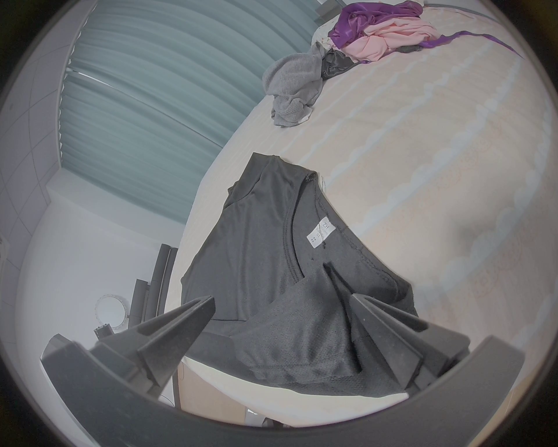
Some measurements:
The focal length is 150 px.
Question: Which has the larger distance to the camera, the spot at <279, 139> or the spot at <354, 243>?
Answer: The spot at <279, 139> lies farther out.

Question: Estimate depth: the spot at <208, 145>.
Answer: Around 144.5 cm.

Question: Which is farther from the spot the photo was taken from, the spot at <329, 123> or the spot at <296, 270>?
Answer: Farther: the spot at <329, 123>

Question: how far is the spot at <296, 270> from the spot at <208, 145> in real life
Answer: Around 175.4 cm.

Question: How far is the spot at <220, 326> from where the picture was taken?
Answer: 22.7 cm, roughly.

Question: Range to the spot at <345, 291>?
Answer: About 11.4 cm from the camera.

